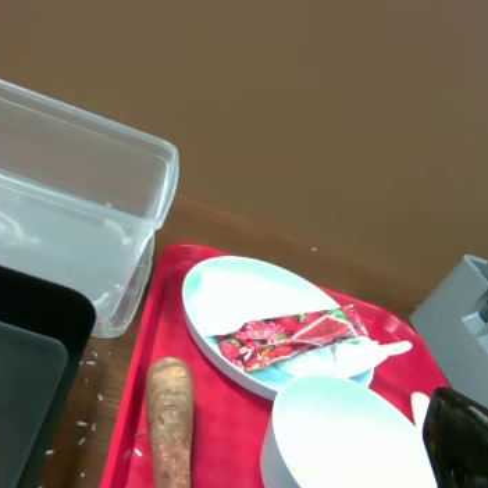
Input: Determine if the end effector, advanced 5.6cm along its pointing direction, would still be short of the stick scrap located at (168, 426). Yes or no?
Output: Yes
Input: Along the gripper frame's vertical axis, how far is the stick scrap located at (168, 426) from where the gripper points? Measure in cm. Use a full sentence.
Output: The gripper's vertical error to the stick scrap located at (168, 426), expressed in its own frame, is 13.6cm down.
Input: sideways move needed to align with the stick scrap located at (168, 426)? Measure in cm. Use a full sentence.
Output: The arm's lateral step to align the jaws with the stick scrap located at (168, 426) is 2.3cm to the left.
